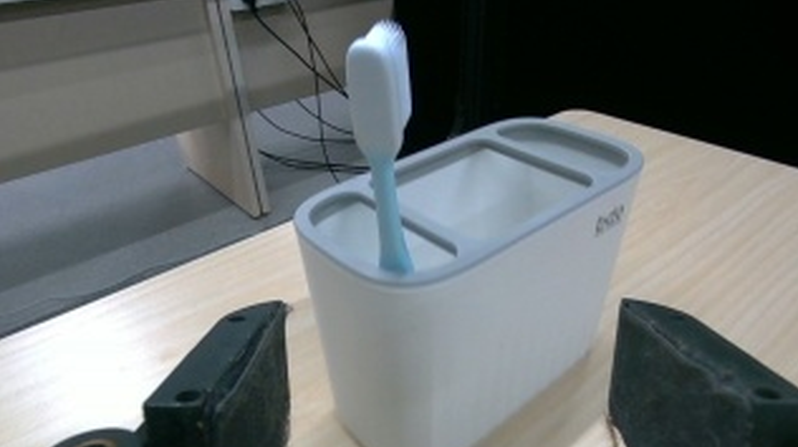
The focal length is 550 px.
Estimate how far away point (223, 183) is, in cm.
175.6
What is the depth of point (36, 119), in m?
1.20
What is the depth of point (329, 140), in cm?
206.0
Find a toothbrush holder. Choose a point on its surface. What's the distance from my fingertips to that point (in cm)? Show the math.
Where the fingertips would meet: at (455, 334), depth ≈ 11.4 cm
Toothbrush holder: at (468, 279), depth ≈ 18.2 cm
Ahead = object depth - fingertip depth = 18.2 - 11.4 = 6.8 cm
Right of the fingertips ≈ 1.0 cm
Down from the fingertips ≈ -1.4 cm
Distance = √(ahead² + right² + down²) = √(6.8² + 1.0² + (-1.4)²) = 7.0 cm
